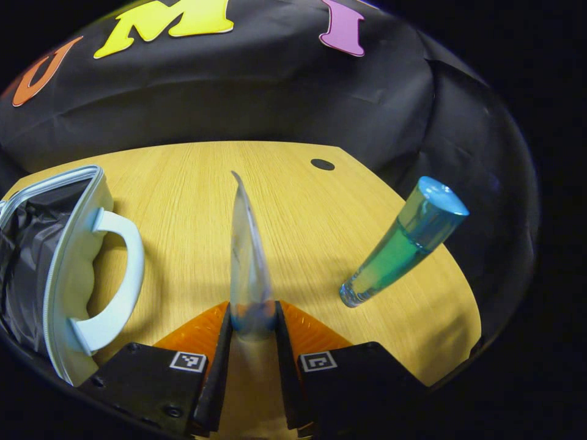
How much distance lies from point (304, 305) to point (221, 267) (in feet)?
0.298

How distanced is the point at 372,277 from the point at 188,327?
134mm

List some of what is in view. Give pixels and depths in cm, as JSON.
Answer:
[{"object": "upright blue-green bottle", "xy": [401, 245], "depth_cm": 11.1}, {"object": "wooden table", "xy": [296, 201], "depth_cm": 29.1}]

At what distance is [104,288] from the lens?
11.4cm

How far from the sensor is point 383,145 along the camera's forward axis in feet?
2.015

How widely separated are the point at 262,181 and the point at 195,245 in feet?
0.565

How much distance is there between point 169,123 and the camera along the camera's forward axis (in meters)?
0.352

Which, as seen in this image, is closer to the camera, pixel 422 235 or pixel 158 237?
pixel 422 235

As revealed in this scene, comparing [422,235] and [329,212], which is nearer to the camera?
[422,235]

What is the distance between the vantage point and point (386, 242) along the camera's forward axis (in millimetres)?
124

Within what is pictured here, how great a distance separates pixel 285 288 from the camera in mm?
177

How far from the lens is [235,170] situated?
327 millimetres

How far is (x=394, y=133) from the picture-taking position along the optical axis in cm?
57.9

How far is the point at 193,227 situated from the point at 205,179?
119 mm

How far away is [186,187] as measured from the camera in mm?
260

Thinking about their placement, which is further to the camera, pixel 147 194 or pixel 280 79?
pixel 280 79

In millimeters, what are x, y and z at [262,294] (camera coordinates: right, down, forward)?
(-15, 44, 94)

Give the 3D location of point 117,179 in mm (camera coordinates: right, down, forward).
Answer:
(-311, -88, 240)
